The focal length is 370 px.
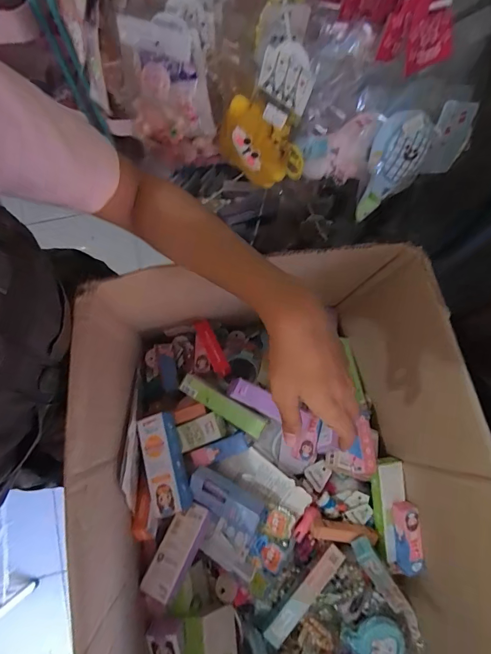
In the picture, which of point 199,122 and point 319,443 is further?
point 319,443

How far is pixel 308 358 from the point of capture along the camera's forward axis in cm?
24.6

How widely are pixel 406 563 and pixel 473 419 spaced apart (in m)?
0.236

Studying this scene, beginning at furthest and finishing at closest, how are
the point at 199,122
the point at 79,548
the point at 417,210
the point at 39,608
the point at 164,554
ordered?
the point at 39,608
the point at 417,210
the point at 164,554
the point at 199,122
the point at 79,548

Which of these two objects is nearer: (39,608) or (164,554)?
(164,554)

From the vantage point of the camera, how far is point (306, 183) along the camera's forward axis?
0.575m

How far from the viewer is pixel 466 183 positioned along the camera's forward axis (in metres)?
0.663

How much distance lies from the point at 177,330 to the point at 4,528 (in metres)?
0.924

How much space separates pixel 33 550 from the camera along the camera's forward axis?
3.631 ft

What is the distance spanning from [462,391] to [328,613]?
1.160 ft

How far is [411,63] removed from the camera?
298mm

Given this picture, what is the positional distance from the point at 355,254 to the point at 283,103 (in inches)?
6.48

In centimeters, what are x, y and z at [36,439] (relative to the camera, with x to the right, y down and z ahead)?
(-16.6, 8.9, 29.4)

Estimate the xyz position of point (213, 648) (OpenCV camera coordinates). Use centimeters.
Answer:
(-3.7, 37.0, 42.7)

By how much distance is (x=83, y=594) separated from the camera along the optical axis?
0.307 m

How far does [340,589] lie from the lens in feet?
1.609

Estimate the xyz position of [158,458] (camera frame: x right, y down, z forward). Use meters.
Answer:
(-0.114, 0.172, 0.486)

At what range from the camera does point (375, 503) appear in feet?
1.656

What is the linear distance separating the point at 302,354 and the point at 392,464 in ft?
1.111

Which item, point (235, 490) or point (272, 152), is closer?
point (272, 152)

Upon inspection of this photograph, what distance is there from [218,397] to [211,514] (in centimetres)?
16.3

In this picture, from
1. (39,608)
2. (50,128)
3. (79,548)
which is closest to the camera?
(50,128)

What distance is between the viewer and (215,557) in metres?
0.502
